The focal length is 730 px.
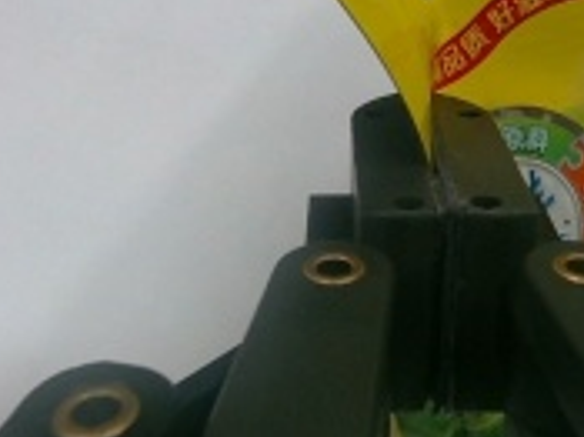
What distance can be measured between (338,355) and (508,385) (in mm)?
30

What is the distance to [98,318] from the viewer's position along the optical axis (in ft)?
0.79

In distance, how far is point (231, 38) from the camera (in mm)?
326

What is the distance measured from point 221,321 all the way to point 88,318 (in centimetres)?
4.3

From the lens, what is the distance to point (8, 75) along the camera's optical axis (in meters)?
0.32

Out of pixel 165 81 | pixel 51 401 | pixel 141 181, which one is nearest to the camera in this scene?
pixel 51 401

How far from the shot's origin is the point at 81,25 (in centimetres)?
33.9

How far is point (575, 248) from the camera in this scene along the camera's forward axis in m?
0.08

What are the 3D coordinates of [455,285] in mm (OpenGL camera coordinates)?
(19, -8, -83)

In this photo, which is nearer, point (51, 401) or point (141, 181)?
point (51, 401)

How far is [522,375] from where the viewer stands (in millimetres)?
80

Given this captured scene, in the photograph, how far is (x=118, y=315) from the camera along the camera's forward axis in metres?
0.24

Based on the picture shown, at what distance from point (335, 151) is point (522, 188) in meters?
0.20

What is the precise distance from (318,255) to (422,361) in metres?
0.02

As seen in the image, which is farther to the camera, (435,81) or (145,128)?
(145,128)

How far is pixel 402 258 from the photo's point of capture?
0.274 ft

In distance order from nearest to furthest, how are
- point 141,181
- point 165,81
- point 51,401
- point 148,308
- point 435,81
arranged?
1. point 51,401
2. point 435,81
3. point 148,308
4. point 141,181
5. point 165,81

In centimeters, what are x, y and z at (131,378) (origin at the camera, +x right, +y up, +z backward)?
(-1.4, -1.4, -6.6)

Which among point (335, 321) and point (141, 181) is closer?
point (335, 321)

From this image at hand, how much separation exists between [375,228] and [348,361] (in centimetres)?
2.2

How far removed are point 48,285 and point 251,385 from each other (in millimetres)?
202

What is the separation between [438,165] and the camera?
0.306 ft

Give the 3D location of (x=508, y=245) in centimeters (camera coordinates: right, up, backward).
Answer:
(2.5, -0.3, -8.0)
